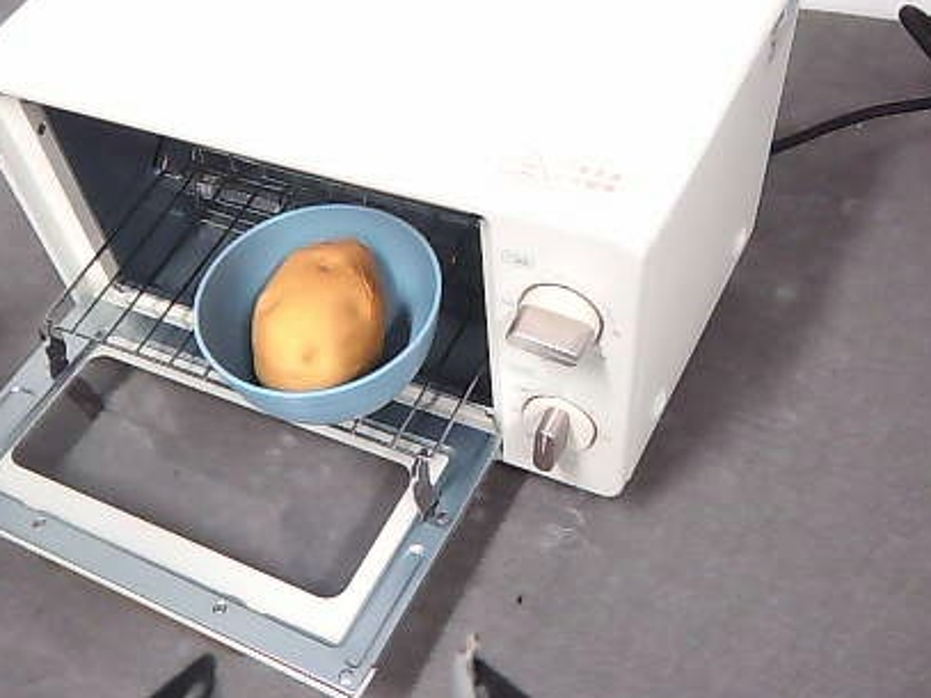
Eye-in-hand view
1. If the potato were dragged vertically to the bottom of the photo, would the bottom-left quarter contain it?
yes
2. If an object sitting exactly at the photo's centre swapped places with the potato, which way would that object move, left or right?
left
